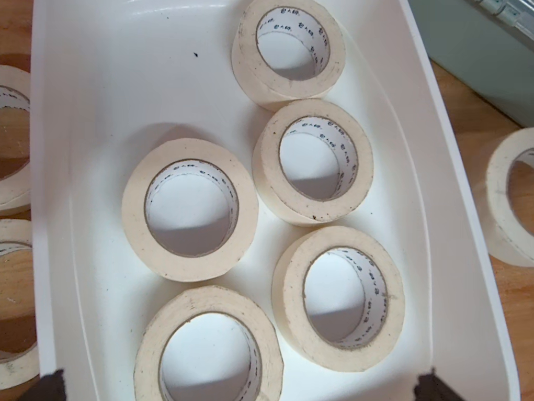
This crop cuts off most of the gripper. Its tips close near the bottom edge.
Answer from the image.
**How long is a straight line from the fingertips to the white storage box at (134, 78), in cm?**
31.8 centimetres

